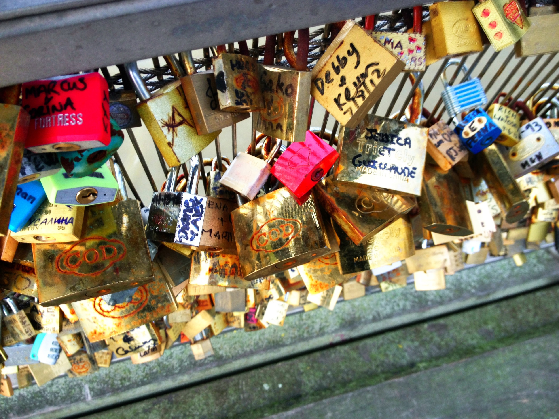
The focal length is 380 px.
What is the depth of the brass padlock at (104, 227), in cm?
23.5
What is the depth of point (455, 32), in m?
0.223
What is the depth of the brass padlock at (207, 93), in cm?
20.5
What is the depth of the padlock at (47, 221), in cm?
21.5
